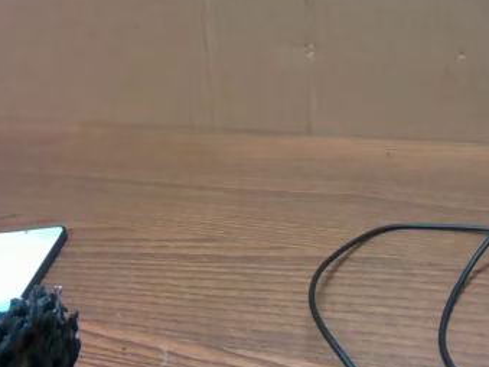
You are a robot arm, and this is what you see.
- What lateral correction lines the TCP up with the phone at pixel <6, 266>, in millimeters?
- 267 millimeters left
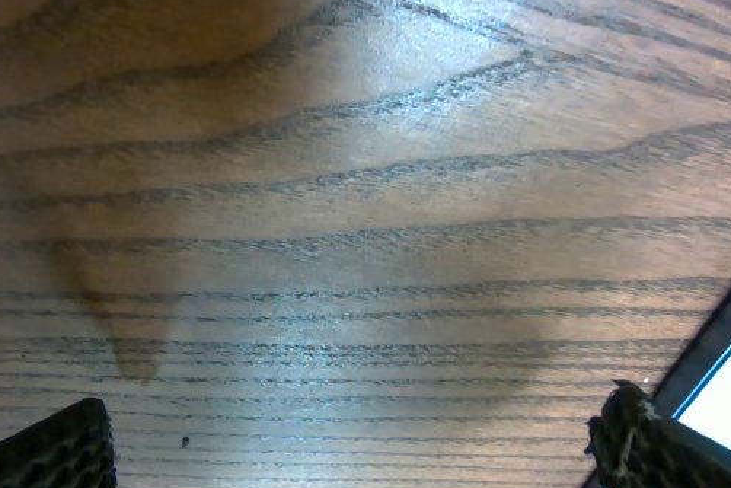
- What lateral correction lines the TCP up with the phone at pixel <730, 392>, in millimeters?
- 104 millimeters right
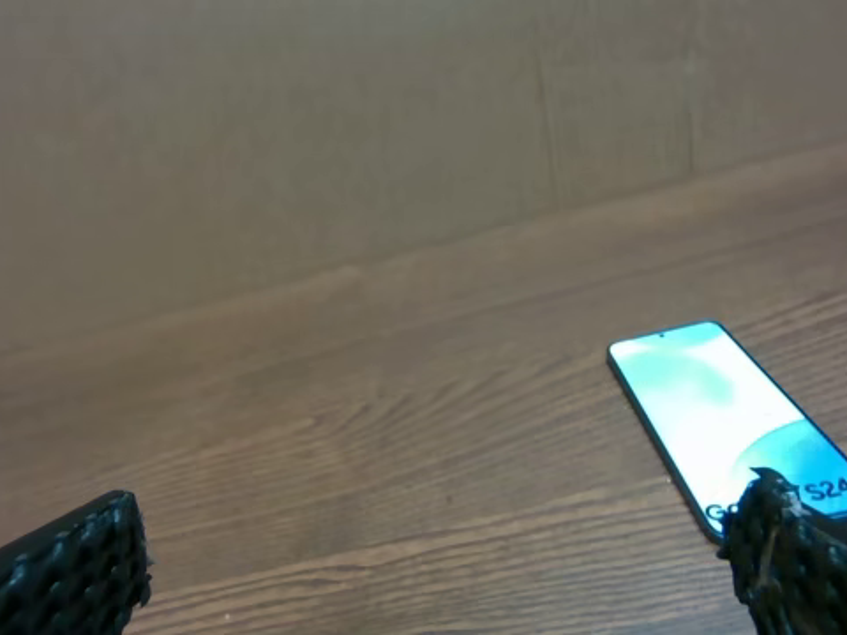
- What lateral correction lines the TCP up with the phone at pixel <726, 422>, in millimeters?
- 160 millimeters right
